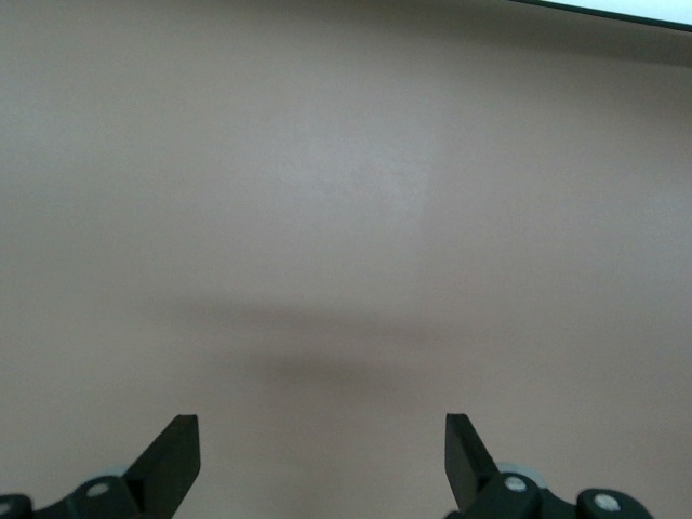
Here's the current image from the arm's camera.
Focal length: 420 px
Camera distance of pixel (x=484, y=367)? 61.4 cm, roughly.
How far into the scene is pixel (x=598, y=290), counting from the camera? Depth: 60.9 cm.
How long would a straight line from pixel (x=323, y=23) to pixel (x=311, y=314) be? ~40.0 cm
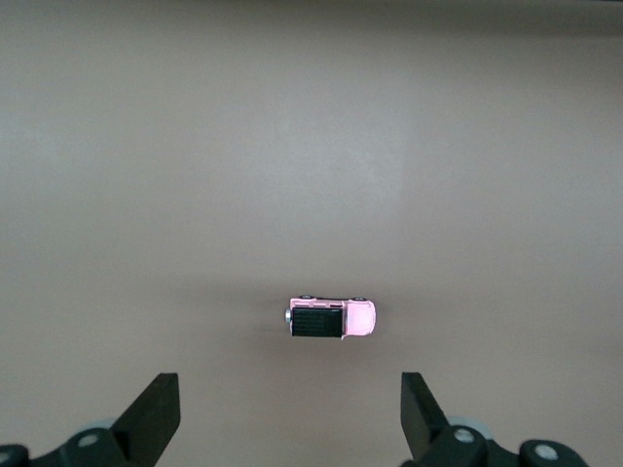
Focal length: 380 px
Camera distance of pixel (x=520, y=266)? 56.3 cm, roughly.
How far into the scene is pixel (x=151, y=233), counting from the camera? Depth: 57.6 cm.
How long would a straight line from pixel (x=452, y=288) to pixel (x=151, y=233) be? ~46.5 cm
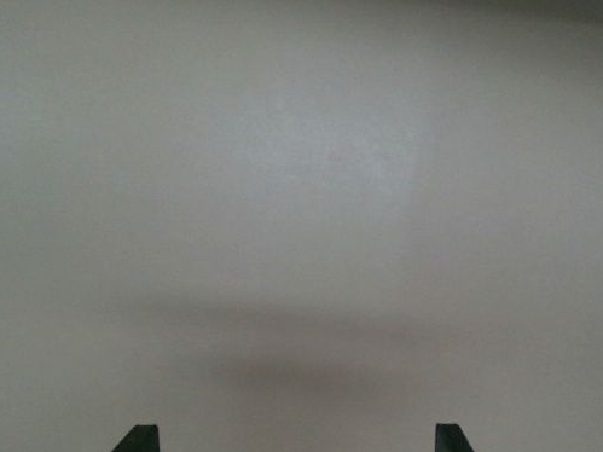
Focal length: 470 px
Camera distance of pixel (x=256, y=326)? 59.8 cm, roughly.
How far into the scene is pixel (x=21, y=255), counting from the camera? Depth: 60.4 cm.
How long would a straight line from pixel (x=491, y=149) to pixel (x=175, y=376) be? ~49.7 cm
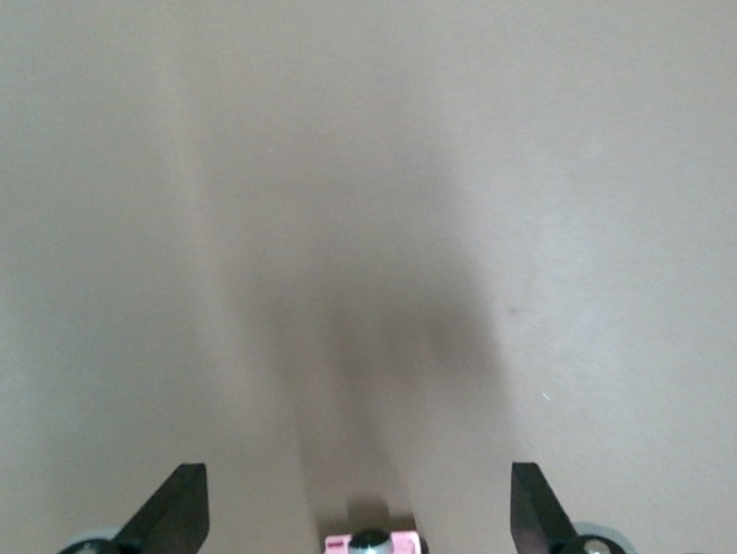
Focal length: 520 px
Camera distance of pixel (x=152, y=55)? 29.3 cm, roughly.
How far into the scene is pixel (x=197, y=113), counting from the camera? Depth: 28.8 cm.
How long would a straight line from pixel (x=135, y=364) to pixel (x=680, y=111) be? ~31.4 cm
